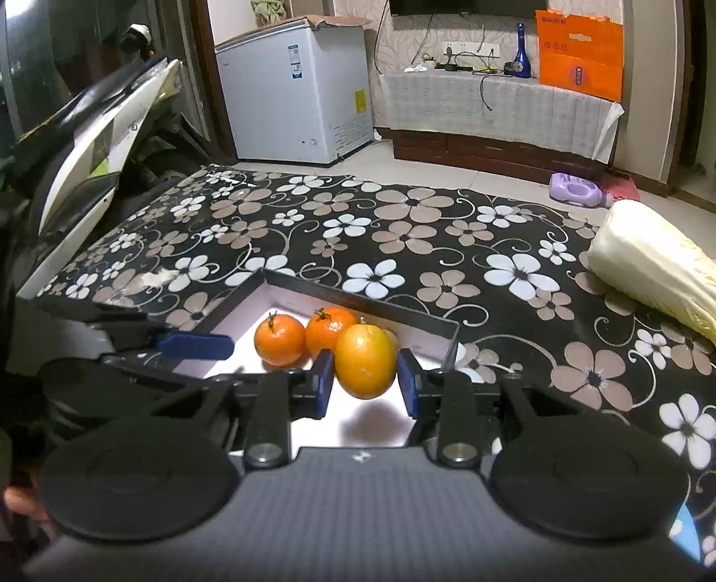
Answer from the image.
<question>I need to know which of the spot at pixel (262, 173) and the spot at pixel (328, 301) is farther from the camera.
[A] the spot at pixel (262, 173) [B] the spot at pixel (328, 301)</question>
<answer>[A] the spot at pixel (262, 173)</answer>
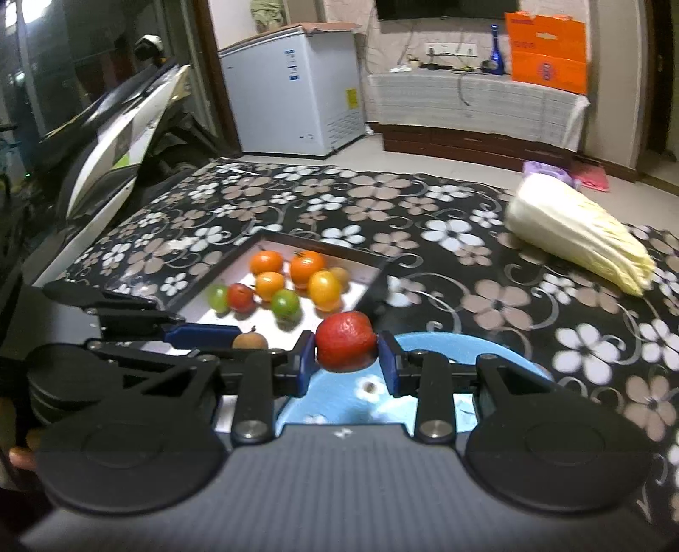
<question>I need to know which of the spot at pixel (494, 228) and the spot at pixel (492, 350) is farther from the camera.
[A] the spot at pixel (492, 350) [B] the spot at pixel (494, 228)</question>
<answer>[B] the spot at pixel (494, 228)</answer>
